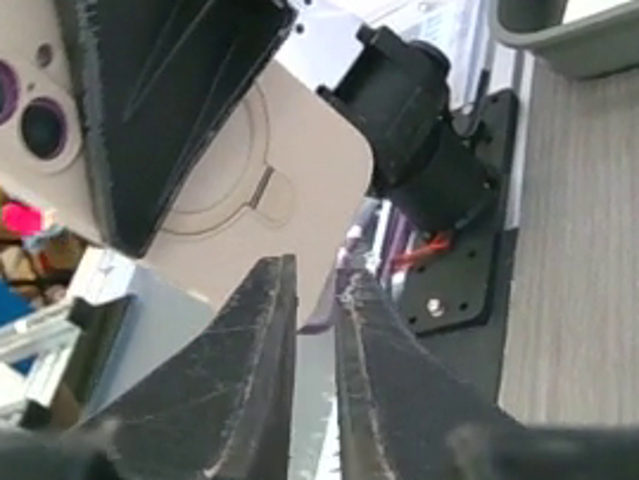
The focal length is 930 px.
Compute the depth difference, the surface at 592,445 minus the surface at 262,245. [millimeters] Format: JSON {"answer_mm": -255}
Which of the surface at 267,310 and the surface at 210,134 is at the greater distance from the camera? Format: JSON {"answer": "surface at 210,134"}
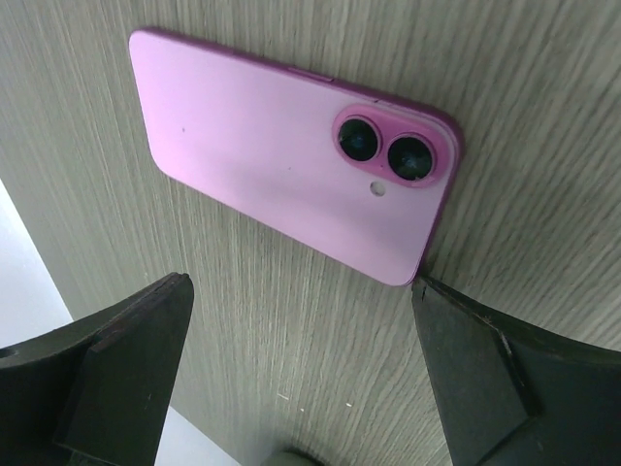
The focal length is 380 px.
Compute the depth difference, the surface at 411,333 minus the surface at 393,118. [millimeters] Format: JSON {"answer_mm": 56}
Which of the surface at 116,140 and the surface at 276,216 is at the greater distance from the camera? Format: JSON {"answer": "surface at 116,140"}
